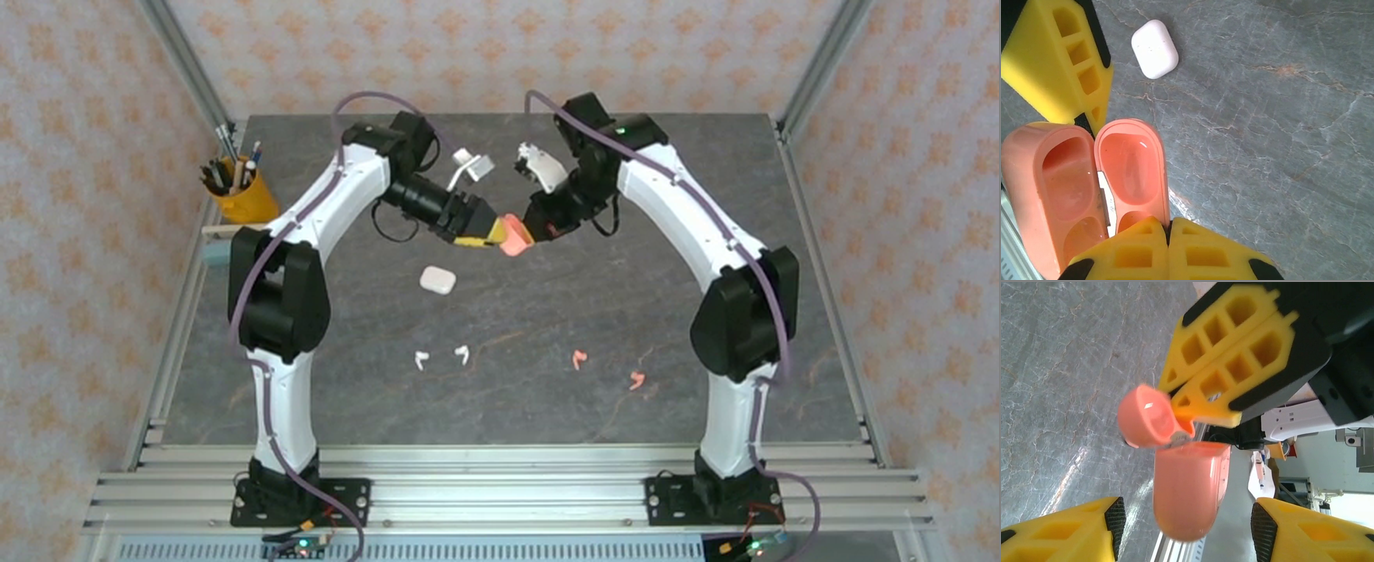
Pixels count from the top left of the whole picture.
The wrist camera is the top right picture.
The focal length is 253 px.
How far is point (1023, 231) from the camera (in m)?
0.08
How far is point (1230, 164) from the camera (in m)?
0.26
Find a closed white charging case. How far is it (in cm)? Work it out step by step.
Pixel: (1153, 47)
Edge pixels: (1143, 25), (1165, 74)
Apparent span = √((1165 - 1143)² + (74 - 25)²) = 54 px
Physical span ≈ 5.7 cm
Distance = focal length × physical span / apparent span = 253 × 5.7 / 54 = 26.7 cm
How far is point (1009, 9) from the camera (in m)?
0.09
